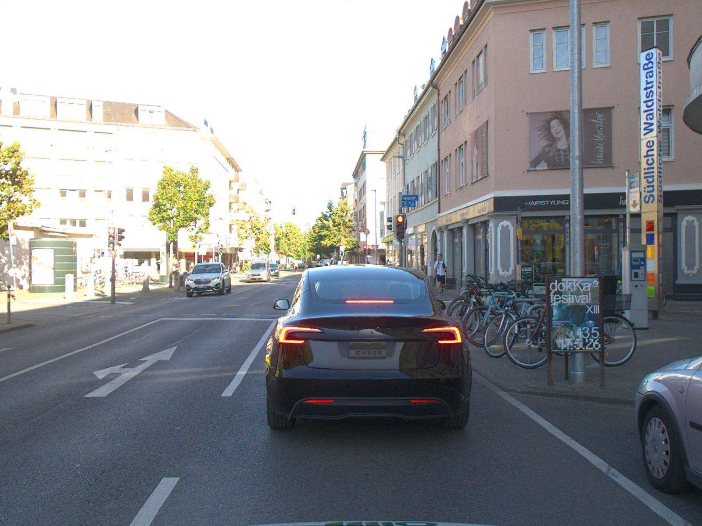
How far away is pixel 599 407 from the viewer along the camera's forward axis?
294 inches

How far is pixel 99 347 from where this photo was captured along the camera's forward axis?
13140 millimetres

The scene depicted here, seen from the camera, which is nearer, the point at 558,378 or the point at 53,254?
the point at 558,378

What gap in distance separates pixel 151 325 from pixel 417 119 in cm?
3388

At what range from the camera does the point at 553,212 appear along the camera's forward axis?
1056 inches

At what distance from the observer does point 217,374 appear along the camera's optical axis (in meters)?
9.60

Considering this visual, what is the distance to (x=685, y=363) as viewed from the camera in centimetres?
484

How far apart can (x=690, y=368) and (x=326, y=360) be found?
2637mm

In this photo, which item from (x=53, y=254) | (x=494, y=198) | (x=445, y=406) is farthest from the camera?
(x=53, y=254)

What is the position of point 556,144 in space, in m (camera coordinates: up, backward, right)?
(4.26, -26.75, 7.74)

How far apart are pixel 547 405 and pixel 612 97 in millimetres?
21383

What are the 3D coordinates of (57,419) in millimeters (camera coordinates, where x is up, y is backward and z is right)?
(-1441, -6812, -2827)

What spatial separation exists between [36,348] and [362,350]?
9835mm

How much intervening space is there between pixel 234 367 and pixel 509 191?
1913 centimetres

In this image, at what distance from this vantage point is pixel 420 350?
5629 millimetres

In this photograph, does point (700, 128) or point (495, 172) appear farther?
point (495, 172)

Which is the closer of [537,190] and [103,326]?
[103,326]

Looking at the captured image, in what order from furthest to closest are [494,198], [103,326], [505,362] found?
[494,198] > [103,326] > [505,362]

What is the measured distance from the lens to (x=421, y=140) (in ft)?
152

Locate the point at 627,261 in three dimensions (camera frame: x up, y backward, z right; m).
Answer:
(0.02, -14.84, 5.77)

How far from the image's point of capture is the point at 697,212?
2527 cm

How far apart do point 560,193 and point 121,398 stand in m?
21.8

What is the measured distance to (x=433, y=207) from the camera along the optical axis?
139ft
